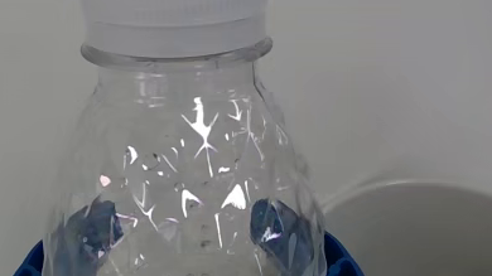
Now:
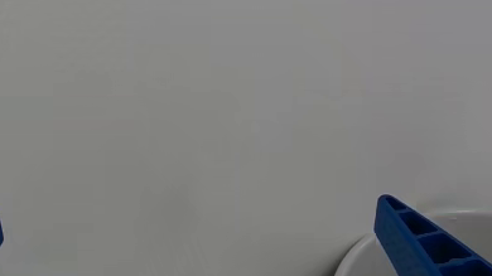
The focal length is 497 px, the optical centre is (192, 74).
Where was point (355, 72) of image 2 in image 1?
[311, 72]
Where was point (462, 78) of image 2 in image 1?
[404, 70]
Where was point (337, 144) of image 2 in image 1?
[298, 131]
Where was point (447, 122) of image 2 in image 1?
[392, 107]
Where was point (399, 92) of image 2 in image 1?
[349, 86]
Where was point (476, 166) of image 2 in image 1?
[418, 142]
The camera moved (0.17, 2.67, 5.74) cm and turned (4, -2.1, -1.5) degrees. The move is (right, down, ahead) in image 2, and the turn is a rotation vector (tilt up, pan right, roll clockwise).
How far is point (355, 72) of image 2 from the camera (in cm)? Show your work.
Same point in image 1: (311, 72)
Lens distortion: small
Without the rotation = (311, 72) rotated by (-4, 2.1, 1.5) degrees = (330, 110)
Parallax in y = 110 − 72 = 38 px
Pixels from centre = 110 − 74 = 36 px
Depth = (focal length × move down − pixels from centre × move ahead) ÷ parallax = (497 × 2.67 − 36 × 5.74) ÷ 38 = (1326.99 − 206.64) ÷ 38 = 1120.35 ÷ 38 = 29.5 cm
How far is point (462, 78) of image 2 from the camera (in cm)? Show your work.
Same point in image 1: (404, 70)
Lens distortion: small
Without the rotation = (404, 70) rotated by (-4, 2.1, 1.5) degrees = (426, 111)
Parallax in x = 426 − 462 = -36 px
Pixels from centre = 426 − 192 = 234 px
Depth = (focal length × move right − pixels from centre × move ahead) ÷ parallax = (497 × 0.17 − 234 × 5.74) ÷ (-36) = (84.49 − 1343.16) ÷ (-36) = -1258.67 ÷ (-36) = 35.0 cm
